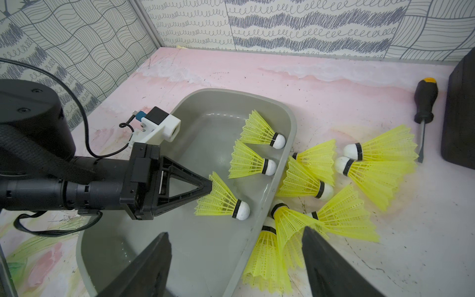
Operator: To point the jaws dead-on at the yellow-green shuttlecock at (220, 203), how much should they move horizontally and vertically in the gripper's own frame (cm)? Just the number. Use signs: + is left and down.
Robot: [+2.3, +9.2]
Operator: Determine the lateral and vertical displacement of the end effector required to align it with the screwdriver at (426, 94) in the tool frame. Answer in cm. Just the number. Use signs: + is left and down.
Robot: [-31.7, -3.5]
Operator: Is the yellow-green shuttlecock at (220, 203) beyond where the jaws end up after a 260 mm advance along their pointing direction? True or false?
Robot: false
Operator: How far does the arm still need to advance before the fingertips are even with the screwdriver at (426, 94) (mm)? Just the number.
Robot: 222
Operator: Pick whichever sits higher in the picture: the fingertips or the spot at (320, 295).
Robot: the fingertips
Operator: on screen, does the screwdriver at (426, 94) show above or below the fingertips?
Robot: above
